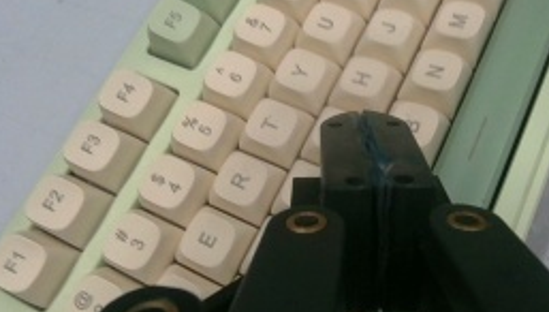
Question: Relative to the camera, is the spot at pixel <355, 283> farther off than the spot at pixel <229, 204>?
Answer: No

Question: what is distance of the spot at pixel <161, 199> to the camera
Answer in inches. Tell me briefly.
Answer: Maybe 5.3 inches.

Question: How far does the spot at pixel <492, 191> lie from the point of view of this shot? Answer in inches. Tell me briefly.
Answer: 4.7 inches or so.

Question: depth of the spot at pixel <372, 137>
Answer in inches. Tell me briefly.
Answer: Close to 4.0 inches.

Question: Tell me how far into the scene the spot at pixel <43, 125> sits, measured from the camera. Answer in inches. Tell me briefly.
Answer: Maybe 8.2 inches.

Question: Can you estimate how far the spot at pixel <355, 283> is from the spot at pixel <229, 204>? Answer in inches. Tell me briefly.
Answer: Best guess: 2.2 inches.

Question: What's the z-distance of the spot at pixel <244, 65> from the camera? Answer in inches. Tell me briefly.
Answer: Around 5.7 inches.

